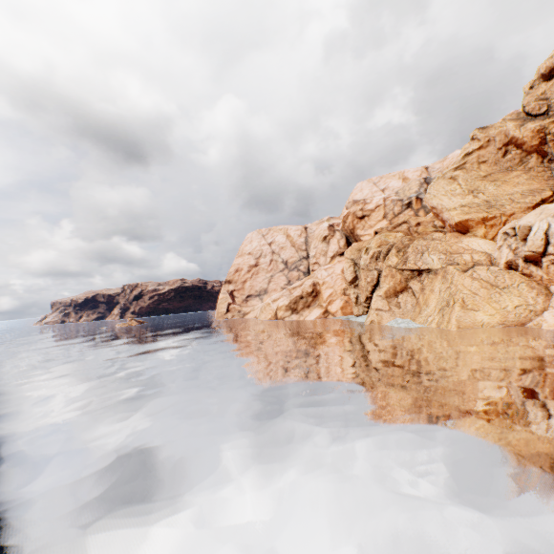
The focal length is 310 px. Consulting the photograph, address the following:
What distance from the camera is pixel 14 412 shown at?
2020 centimetres

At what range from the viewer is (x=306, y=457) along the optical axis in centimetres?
1152

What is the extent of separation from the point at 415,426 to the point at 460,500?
4576 mm

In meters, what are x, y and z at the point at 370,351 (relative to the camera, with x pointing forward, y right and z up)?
(28.51, 8.76, -6.98)

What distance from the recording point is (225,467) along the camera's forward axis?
11377 millimetres

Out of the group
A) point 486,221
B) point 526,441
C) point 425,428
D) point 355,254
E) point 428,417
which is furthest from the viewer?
point 355,254

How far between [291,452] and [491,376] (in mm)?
14144

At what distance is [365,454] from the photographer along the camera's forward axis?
37.2 feet

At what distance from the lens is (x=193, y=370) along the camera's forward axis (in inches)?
1077

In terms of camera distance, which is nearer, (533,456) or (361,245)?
(533,456)

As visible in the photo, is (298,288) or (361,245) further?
(298,288)

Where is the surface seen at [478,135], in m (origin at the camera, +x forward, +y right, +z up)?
(45.65, 30.07, 21.14)

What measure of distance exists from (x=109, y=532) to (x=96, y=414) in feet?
37.4

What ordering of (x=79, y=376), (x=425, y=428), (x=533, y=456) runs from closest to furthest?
(x=533, y=456) → (x=425, y=428) → (x=79, y=376)

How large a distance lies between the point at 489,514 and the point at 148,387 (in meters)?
21.7

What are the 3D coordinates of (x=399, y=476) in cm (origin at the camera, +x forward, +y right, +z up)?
(989, 403, -654)

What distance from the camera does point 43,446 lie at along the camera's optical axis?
1454cm

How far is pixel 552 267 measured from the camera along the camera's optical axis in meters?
34.6

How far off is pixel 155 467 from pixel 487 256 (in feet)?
158

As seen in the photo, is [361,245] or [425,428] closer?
[425,428]

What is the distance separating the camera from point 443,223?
53524 mm

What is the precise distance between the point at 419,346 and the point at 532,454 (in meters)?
18.8

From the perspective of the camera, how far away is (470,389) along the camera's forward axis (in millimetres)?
16731
